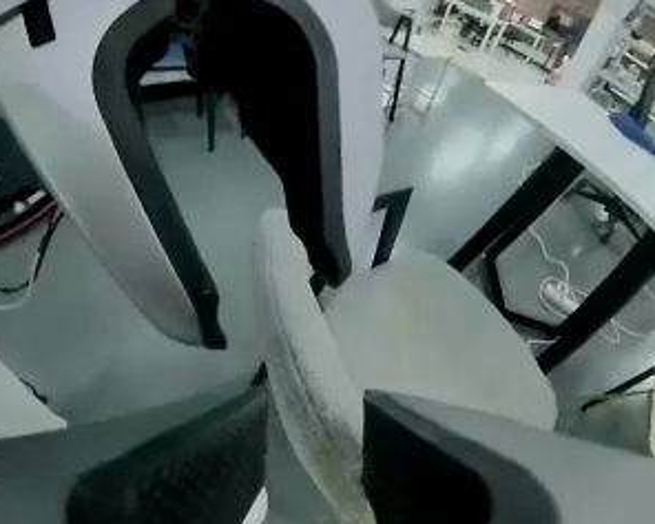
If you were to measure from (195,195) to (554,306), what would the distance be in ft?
5.485

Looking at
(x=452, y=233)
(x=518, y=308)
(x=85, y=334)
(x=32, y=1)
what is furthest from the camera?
(x=452, y=233)

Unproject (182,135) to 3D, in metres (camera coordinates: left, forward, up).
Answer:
(0.735, 1.526, 0.632)

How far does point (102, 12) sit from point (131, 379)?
101.5cm

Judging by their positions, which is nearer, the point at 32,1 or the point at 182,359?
the point at 32,1

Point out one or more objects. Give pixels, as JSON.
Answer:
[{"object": "backrest", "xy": [313, 370]}]

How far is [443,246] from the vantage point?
155.5 cm

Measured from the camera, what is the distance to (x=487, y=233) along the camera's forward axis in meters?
0.944

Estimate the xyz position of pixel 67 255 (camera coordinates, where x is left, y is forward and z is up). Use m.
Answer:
(0.914, 0.994, 0.006)

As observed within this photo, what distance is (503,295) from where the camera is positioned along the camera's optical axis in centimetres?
133.9

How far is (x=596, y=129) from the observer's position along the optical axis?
694 mm

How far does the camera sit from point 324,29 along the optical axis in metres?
0.095

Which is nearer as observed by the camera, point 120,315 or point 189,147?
point 120,315

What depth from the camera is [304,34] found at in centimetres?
9.3

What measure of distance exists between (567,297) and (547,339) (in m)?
0.281

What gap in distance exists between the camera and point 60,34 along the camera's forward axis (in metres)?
0.064

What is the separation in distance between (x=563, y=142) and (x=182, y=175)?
138.4 centimetres

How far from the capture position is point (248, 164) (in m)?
1.507
